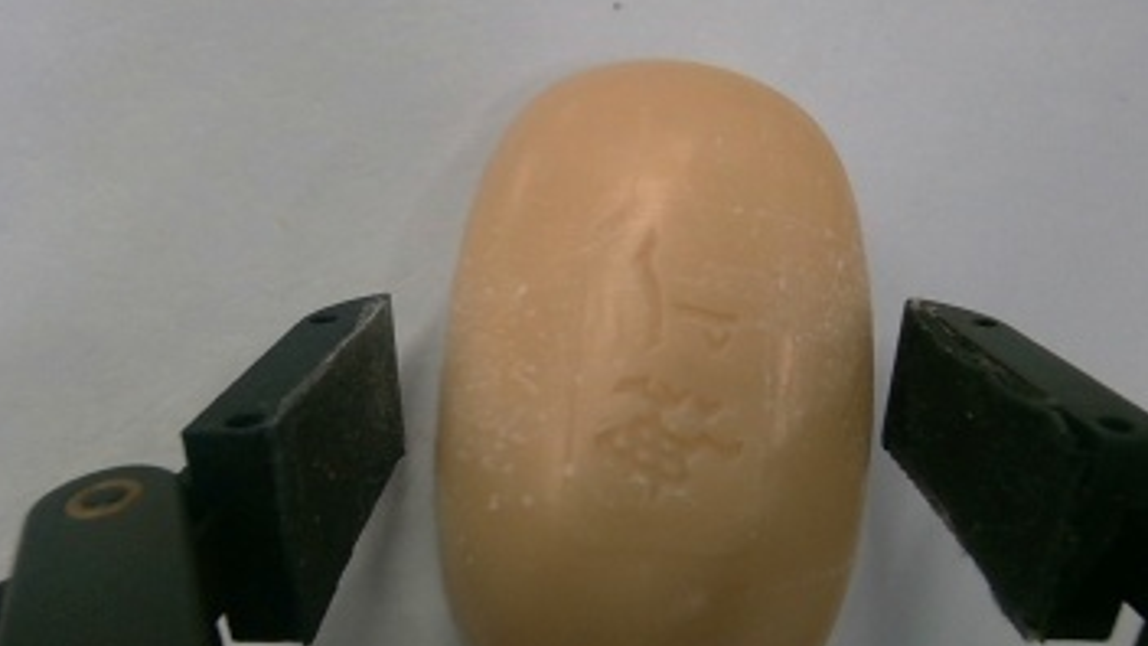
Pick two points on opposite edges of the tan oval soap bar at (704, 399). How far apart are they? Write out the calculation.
True size ~ 4.9 cm
Edges: (441, 399), (869, 399)
Apparent size = 869 - 441 = 428 px
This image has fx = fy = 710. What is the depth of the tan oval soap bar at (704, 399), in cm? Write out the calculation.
Distance from the camera = focal length * true size / apparent size = 710 * 4.9 / 428 = 8.1 cm
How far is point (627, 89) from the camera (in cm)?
10.0
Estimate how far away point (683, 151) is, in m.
0.093
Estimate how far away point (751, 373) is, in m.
0.077
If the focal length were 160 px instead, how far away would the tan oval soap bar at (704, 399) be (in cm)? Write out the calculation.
Distance from the camera = focal length * true size / apparent size = 160 * 4.9 / 428 = 1.8 cm
